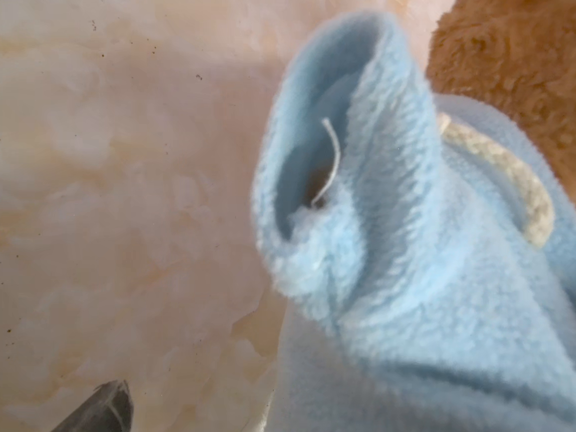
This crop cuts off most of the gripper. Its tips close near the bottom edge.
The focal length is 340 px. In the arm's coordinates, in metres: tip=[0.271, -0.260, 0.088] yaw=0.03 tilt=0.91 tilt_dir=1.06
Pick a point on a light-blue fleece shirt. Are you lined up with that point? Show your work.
Light-blue fleece shirt: pixel (440, 410)
Spot straight below the gripper: (184, 368)
Offset right in the image ≈ 0.001 m
Offset up in the image ≈ 0.007 m, after correcting for the viewing angle (in raw pixels, the point is below the landing spot)
Image right, in the arm's axes = (cos(yaw), sin(yaw)) = (cos(0.03), sin(0.03)) = (1.000, 0.030)
Image up, in the arm's axes = (-sin(yaw), cos(yaw)) = (-0.030, 1.000)
Move = offset right × image right + offset up × image up = 0.001 × (1.000, 0.030) + 0.007 × (-0.030, 1.000) = (0.001, 0.007) m
Goal = tip + move = (0.271, -0.260) + (0.001, 0.007) = (0.272, -0.253) m
Distance to move = √(0.001² + 0.007²) = 0.007 m
Lined up (within 0.02 m)? 0.007 < 0.02, so yes
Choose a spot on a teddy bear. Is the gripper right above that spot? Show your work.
Teddy bear: pixel (481, 168)
Spot straight below the gripper: (184, 368)
Offset right in the image ≈ 0.019 m
Offset up in the image ≈ 0.050 m
Image right, in the arm's axes = (cos(yaw), sin(yaw)) = (cos(0.03), sin(0.03)) = (1.000, 0.030)
Image up, in the arm's axes = (-sin(yaw), cos(yaw)) = (-0.030, 1.000)
Move = offset right × image right + offset up × image up = 0.019 × (1.000, 0.030) + 0.050 × (-0.030, 1.000) = (0.017, 0.051) m
Goal = tip + move = (0.271, -0.260) + (0.017, 0.051) = (0.288, -0.209) m
Distance to move = √(0.017² + 0.051²) = 0.054 m
Lined up (within 0.02 m)? 0.054 ≥ 0.02, so no
